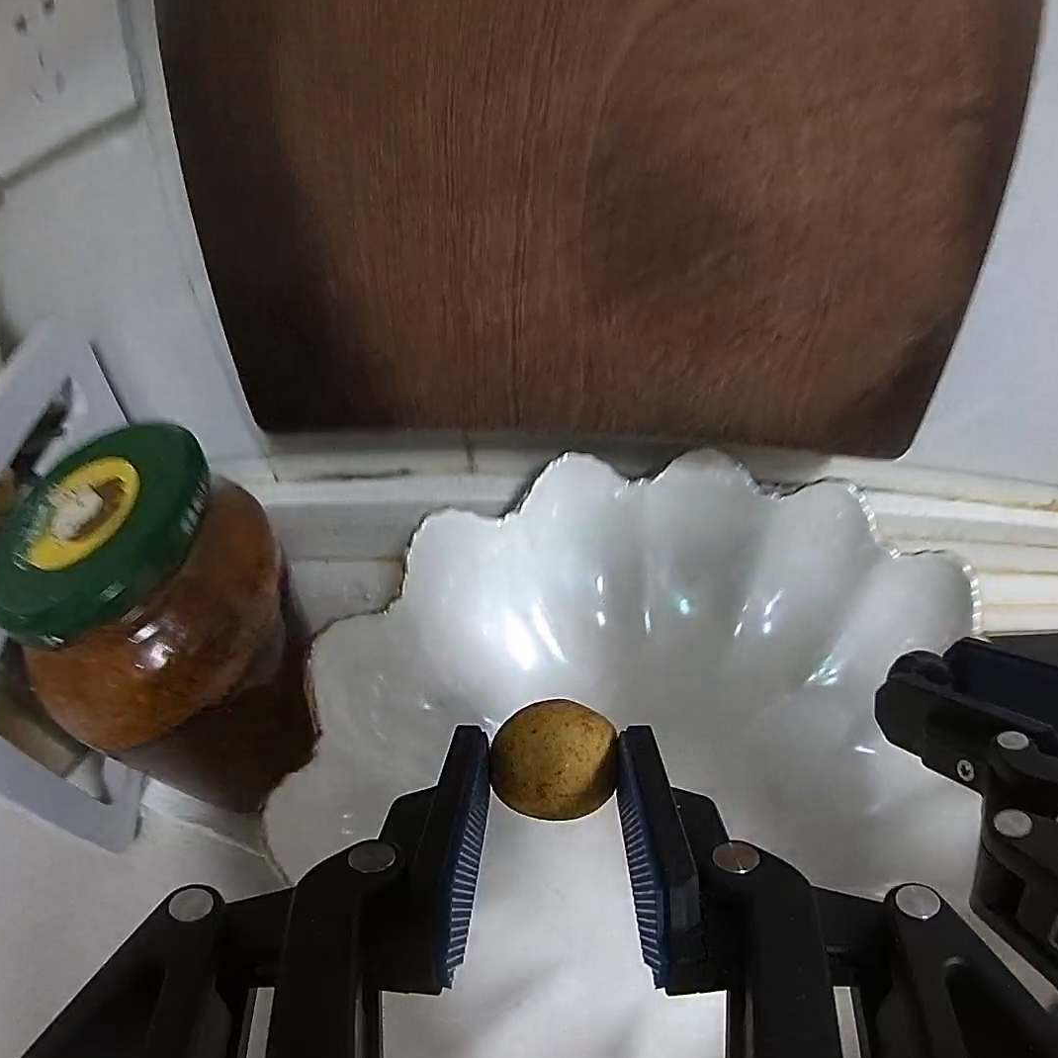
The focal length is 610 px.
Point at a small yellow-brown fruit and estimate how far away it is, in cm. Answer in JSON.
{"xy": [556, 766], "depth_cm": 11.4}
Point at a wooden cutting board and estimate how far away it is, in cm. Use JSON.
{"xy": [682, 178], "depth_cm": 14.5}
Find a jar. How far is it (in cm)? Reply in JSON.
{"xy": [138, 579], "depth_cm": 12.9}
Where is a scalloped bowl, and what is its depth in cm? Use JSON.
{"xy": [737, 619], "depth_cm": 26.9}
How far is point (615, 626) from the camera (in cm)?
26.4
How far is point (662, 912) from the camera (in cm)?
7.4
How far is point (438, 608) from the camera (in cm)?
22.8
